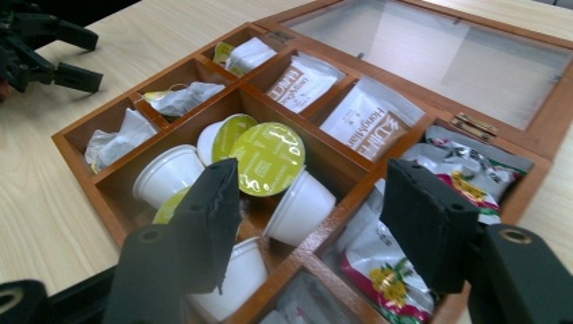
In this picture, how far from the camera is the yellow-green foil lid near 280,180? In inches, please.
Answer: 7.4
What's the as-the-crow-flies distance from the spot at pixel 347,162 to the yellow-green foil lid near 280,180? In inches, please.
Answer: 1.7
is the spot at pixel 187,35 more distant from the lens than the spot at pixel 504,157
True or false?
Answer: true
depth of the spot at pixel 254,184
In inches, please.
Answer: 7.5
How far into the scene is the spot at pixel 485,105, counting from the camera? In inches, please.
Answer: 9.4
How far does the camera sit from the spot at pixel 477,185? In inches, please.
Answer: 6.6
